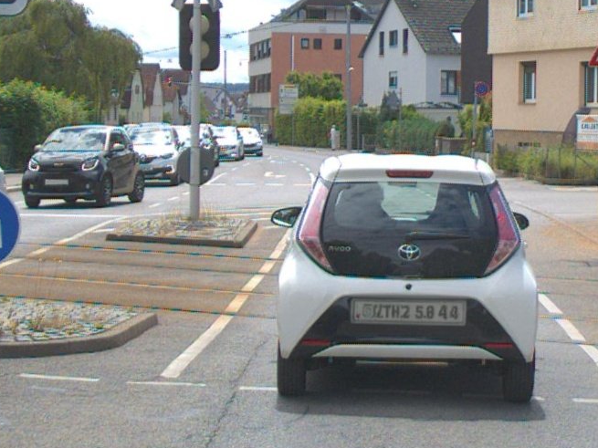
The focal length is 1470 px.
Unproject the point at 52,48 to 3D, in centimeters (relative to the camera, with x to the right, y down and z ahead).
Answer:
(-1128, -769, 6838)

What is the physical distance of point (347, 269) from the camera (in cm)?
847

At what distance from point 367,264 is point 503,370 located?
1.17m

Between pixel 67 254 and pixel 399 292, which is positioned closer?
pixel 399 292

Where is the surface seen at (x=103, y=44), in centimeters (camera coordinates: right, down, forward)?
(-866, -764, 6616)

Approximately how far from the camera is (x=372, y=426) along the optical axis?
817 centimetres

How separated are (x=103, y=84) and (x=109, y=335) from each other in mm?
58835

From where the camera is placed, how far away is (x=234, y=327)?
12.6m

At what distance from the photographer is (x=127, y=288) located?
15296 mm

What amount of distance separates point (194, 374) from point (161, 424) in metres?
1.89

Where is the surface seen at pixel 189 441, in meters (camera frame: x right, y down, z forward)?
(-0.56, 1.06, 7.72)

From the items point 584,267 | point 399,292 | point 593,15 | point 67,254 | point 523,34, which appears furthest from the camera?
point 523,34

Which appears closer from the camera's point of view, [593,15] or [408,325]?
[408,325]

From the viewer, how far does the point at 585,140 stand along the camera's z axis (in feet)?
143

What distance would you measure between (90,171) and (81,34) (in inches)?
1512

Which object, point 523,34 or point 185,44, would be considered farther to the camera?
point 523,34

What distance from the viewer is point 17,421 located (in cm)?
813

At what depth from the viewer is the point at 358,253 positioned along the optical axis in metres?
8.48

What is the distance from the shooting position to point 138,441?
7.67m

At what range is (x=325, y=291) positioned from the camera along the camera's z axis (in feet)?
27.8

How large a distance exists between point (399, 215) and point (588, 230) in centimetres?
1555

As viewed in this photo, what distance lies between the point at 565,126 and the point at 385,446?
40.2m

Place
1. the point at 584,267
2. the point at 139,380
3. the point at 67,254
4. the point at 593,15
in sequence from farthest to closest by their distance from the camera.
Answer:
the point at 593,15 > the point at 67,254 > the point at 584,267 > the point at 139,380
